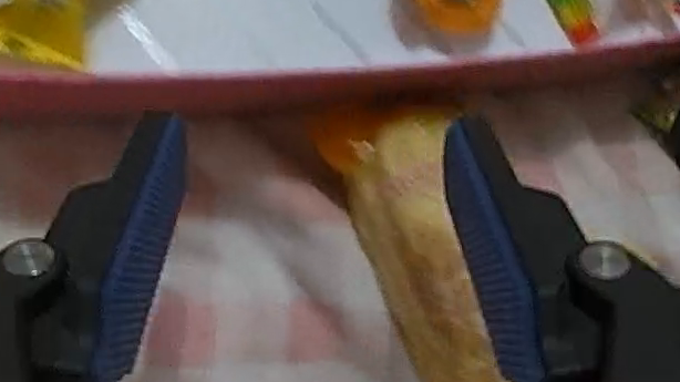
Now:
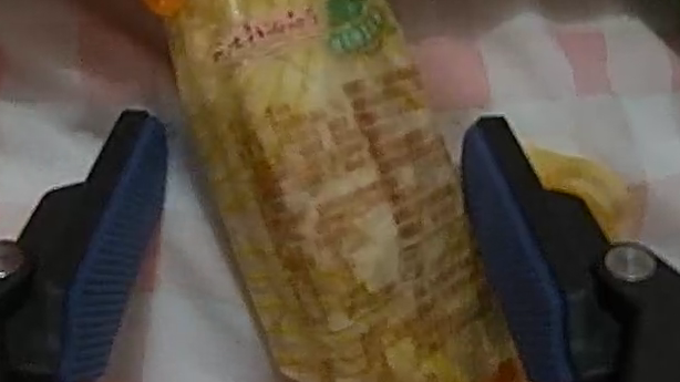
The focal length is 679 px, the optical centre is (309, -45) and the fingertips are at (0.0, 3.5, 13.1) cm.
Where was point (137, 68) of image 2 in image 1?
[321, 204]
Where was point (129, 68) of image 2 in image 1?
[315, 204]
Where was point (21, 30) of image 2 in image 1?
[231, 172]
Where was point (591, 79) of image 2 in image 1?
[629, 184]
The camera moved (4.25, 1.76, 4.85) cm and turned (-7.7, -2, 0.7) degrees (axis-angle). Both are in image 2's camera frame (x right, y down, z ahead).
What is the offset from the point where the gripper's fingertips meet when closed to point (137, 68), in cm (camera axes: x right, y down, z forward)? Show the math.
In image 1: (321, 204)
Lens distortion: small
Without the rotation = (321, 204) rotated by (7.7, 2, -0.7) degrees = (346, 105)
Parallax in x = 346 - 137 = 209 px
Pixels from centre = 346 - 309 = 37 px
Depth = (focal length * move right - pixels from centre * move ahead) / parallax = (679 * 4.25 - 37 * 4.85) / 209 = (2885.75 - 179.45) / 209 = 2706.3 / 209 = 12.9 cm
Right of the camera = (x - centre x) * depth / focal length = (137 - 309) * 12.9 / 679 = -3.3 cm
Down from the camera = (y - centre y) * depth / focal length = (68 - (-45)) * 12.9 / 679 = 2.1 cm
From the fingertips = (right, down, depth) - fingertips = (-3.3, 2.1, 12.9) - (0.0, 3.5, 13.1) = (-3.3, -1.4, -0.2) cm
Is that point where the fingertips would close? maybe
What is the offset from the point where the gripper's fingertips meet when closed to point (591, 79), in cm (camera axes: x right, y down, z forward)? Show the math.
In image 1: (629, 184)
Lens distortion: too large to triangulate
Depth by eye ~ 13.7 cm
Right of the camera ~ 6.2 cm
Down from the camera ~ 2.7 cm
From the fingertips = (right, down, depth) - fingertips = (6.2, 2.7, 13.7) - (0.0, 3.5, 13.1) = (6.2, -0.8, 0.6) cm
Is that point where the fingertips would close? no
